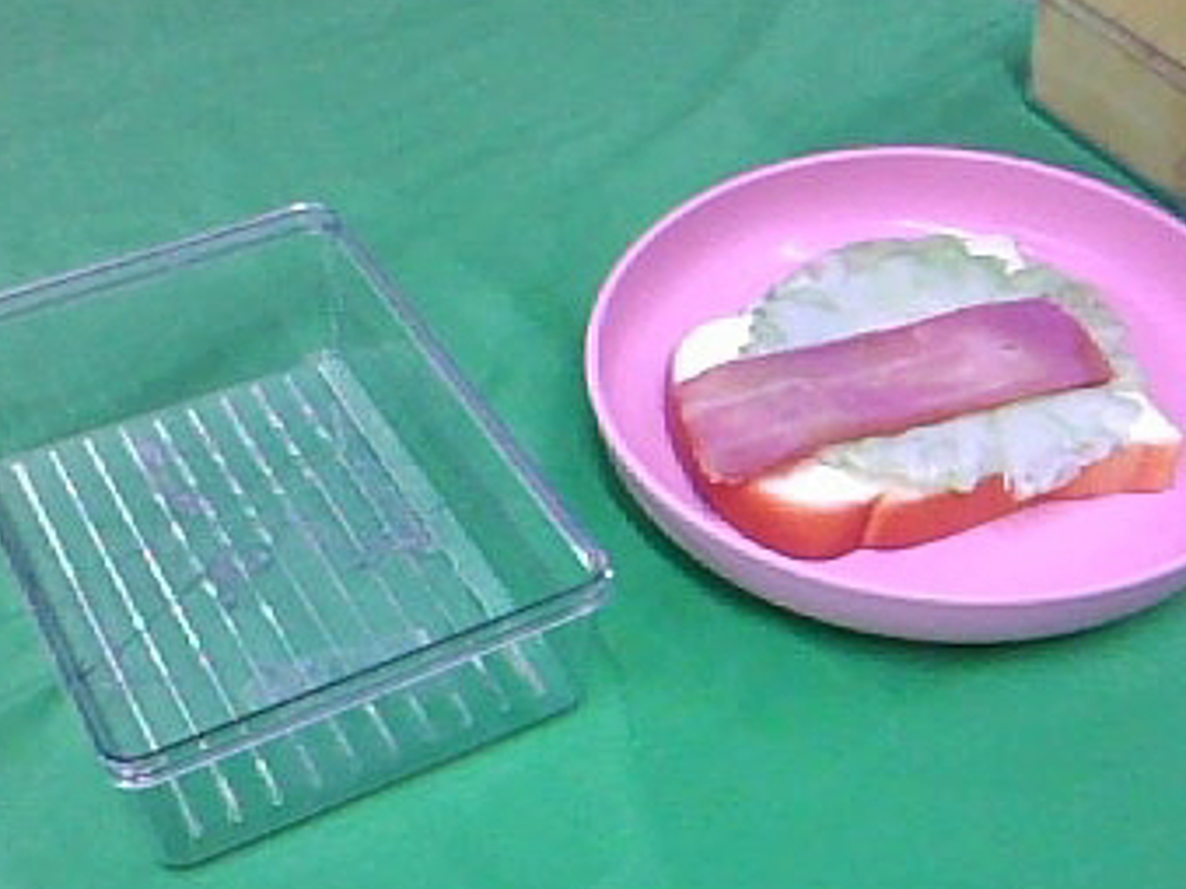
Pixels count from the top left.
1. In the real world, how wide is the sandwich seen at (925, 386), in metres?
about 0.142 metres
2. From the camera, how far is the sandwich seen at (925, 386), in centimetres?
about 50.3 centimetres
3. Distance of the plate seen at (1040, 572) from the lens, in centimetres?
about 49.2 centimetres
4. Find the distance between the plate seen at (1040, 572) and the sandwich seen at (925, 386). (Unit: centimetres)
about 6.4 centimetres
